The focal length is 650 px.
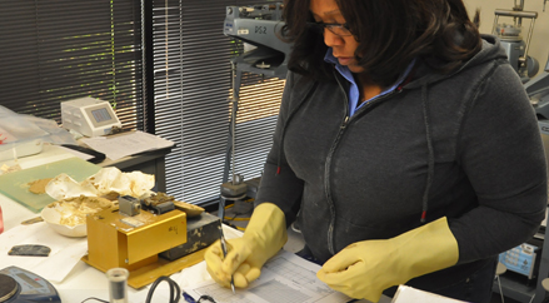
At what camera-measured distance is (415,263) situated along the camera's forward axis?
127cm

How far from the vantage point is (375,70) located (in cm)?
128

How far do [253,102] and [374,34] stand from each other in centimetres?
288

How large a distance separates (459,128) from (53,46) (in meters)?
2.30

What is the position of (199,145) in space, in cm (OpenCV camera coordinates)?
(-44, -3, 381)

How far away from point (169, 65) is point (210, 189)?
837mm

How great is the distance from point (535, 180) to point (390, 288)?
1.24 ft

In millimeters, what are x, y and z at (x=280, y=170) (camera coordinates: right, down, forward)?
(14, 46, 1533)

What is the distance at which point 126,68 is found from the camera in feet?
11.0

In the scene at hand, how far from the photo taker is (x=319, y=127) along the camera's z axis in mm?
1385

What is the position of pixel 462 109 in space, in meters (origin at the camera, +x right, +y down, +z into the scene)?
(0.35, -0.08, 1.24)

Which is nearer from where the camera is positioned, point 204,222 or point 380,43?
point 380,43

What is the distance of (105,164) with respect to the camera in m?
2.34

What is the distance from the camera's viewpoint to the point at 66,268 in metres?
1.38

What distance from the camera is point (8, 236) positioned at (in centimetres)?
155

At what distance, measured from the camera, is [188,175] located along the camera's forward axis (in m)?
3.81

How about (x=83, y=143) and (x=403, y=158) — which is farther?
(x=83, y=143)

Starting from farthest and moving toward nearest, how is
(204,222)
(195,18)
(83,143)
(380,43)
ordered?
(195,18), (83,143), (204,222), (380,43)

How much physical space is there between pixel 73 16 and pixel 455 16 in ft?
7.36

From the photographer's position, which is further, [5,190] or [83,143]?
[83,143]

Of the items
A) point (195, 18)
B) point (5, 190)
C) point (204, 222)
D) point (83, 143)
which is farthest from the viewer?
point (195, 18)

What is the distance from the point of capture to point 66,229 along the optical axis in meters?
1.53

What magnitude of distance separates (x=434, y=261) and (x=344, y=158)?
0.27 meters
